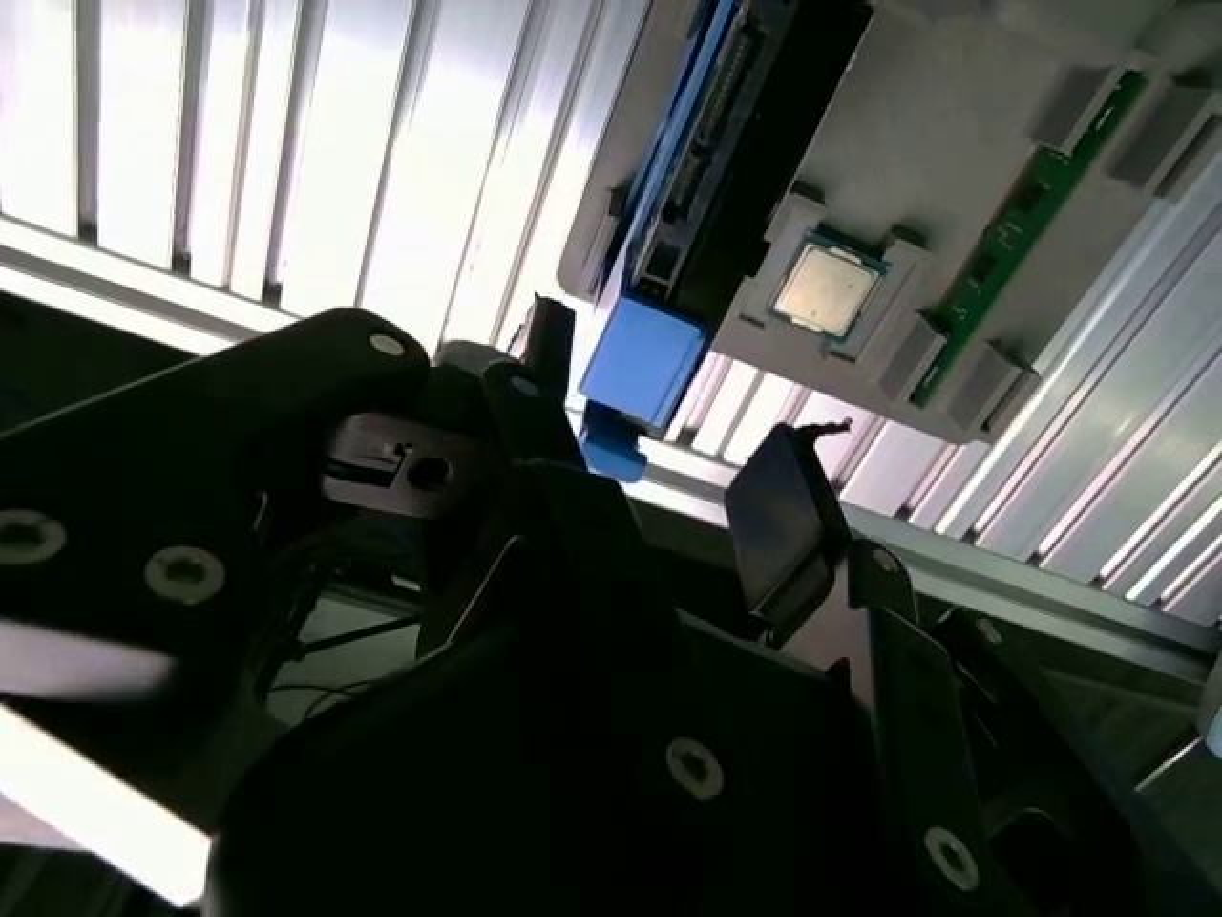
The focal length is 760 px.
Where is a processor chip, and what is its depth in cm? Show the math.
Location: (829, 285)
Endpoints: (807, 327), (845, 250)
Apparent span = sqrt((845 - 807)^2 + (327 - 250)^2) = 86 px
True span ≈ 3.3 cm
Distance from the camera = focal length * true span / apparent span = 760 * 3.3 / 86 = 29.2 cm
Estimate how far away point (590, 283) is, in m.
0.31
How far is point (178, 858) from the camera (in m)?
0.06
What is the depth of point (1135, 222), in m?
0.29
